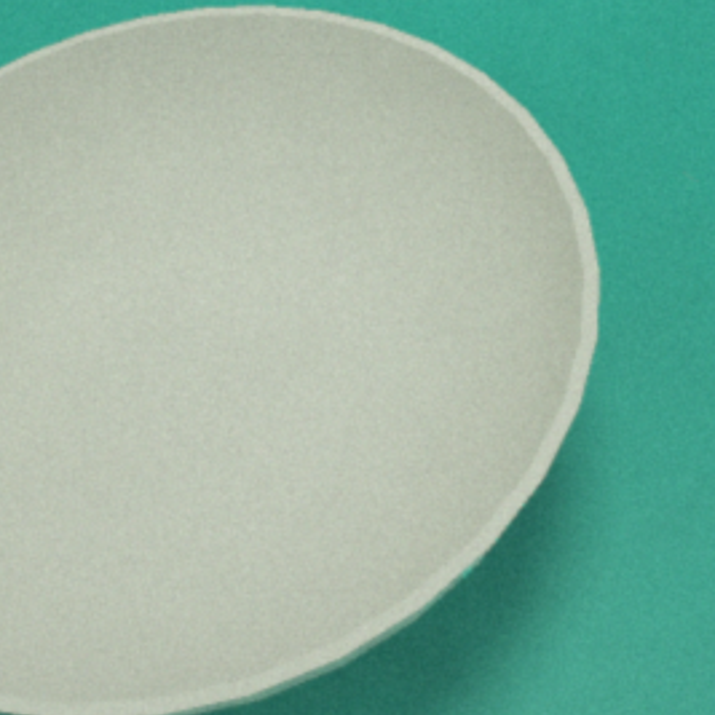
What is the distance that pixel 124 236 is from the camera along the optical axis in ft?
0.975

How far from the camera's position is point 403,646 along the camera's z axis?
229mm

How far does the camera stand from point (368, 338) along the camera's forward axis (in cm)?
27.5

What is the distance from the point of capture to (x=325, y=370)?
0.272m

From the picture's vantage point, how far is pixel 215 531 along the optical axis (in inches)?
9.71

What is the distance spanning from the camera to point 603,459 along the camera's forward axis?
25.2 centimetres

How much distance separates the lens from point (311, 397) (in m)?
0.267
